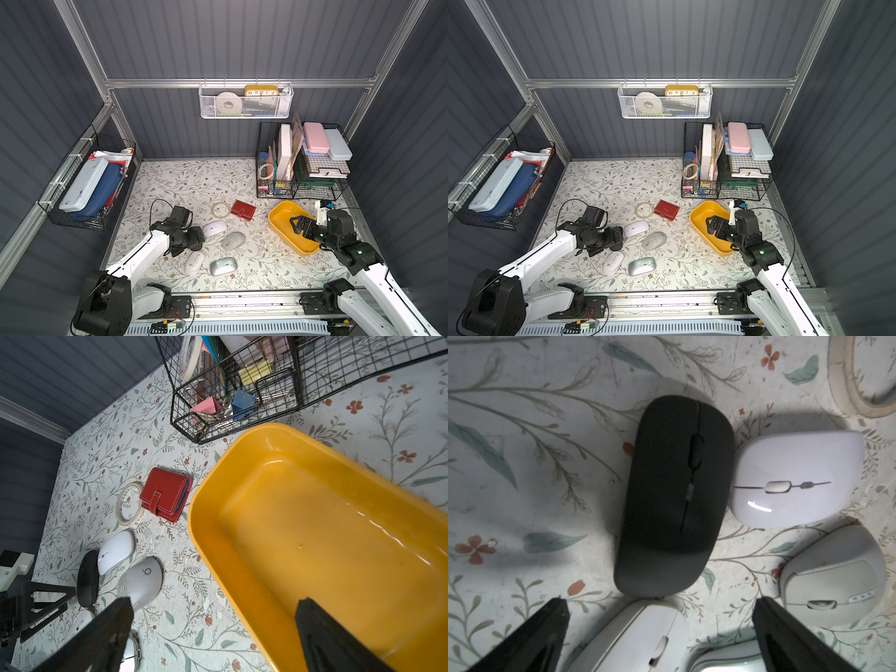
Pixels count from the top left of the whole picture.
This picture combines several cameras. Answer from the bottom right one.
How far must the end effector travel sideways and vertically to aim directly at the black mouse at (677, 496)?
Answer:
0.01 m to the right; 0.04 m up.
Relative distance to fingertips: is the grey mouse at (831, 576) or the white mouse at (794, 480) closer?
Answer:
The white mouse.
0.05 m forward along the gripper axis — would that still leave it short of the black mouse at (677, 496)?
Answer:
No.
